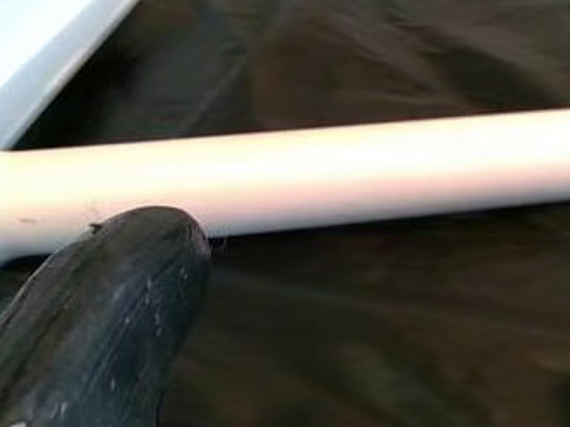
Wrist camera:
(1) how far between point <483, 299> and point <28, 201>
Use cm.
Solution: They're about 12.6 cm apart.
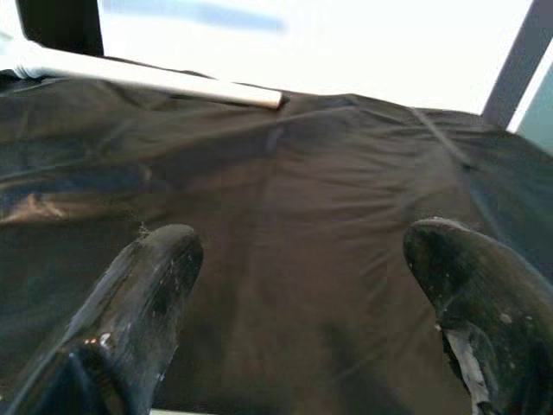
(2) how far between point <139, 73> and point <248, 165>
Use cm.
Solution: They're about 22.9 cm apart.
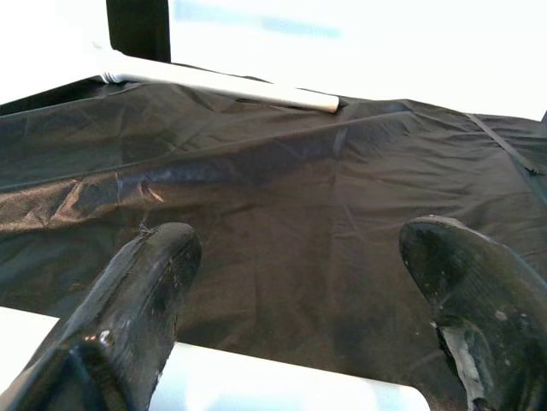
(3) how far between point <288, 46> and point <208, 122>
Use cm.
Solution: They're about 30.9 cm apart.
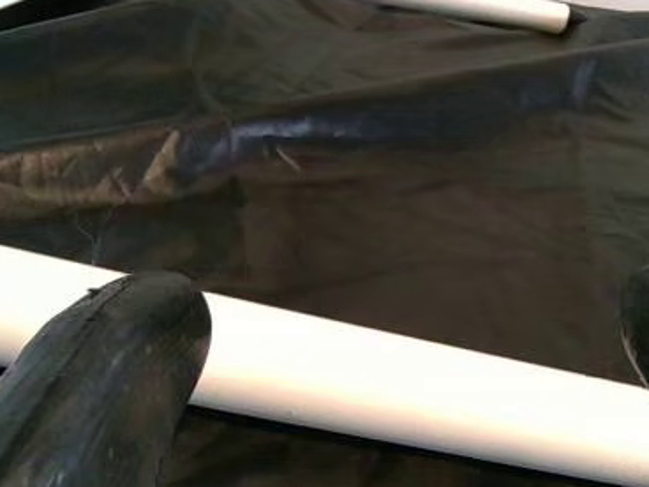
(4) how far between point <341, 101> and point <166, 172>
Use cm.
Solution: They're about 10.2 cm apart.
